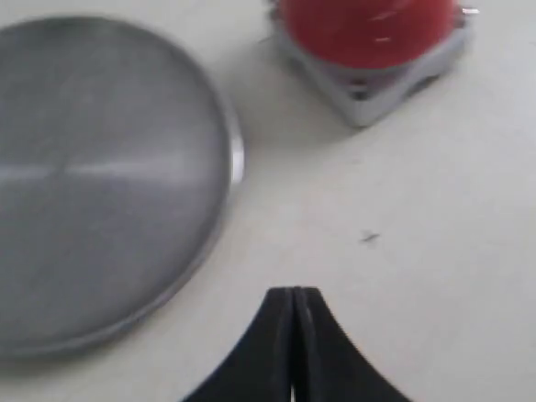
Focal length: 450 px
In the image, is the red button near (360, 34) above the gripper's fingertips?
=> yes
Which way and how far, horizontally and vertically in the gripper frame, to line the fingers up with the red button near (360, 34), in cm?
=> right 3.0, up 7.0
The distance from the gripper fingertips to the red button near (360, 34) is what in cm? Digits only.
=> 14.4
